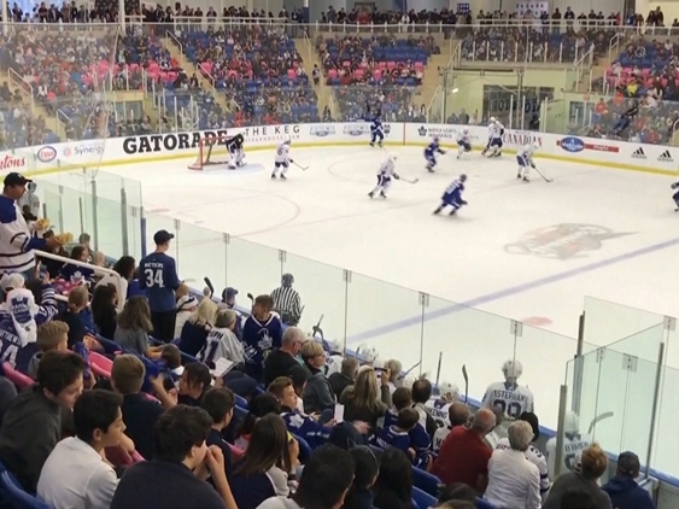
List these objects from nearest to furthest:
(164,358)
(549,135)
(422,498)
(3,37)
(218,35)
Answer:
1. (422,498)
2. (164,358)
3. (3,37)
4. (549,135)
5. (218,35)

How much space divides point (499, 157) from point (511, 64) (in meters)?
5.63

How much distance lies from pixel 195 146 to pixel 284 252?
47.6 ft

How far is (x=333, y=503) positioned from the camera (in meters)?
2.65

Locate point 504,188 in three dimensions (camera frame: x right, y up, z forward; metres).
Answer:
(3.38, 1.35, 18.05)

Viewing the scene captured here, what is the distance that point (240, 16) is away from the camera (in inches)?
1231

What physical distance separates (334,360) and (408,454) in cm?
211

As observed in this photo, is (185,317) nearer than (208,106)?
Yes

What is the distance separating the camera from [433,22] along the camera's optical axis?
31.1 m

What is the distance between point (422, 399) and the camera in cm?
517

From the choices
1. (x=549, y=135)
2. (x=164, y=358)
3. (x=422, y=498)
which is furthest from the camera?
(x=549, y=135)

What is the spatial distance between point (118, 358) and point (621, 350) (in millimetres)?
3104

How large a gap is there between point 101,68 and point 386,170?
5.37 meters

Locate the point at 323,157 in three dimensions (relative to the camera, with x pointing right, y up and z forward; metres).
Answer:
(-0.40, 2.47, 22.47)

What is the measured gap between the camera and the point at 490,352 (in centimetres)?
670

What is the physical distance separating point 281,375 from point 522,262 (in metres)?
7.46

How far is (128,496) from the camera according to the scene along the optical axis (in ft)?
8.45

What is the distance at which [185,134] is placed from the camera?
875 inches

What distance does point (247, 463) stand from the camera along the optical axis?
3179 mm

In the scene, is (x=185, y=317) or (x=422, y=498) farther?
(x=185, y=317)

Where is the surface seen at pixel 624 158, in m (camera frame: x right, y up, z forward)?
(6.88, 2.32, 21.29)

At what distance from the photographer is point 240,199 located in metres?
16.5

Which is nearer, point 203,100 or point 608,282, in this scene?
point 608,282
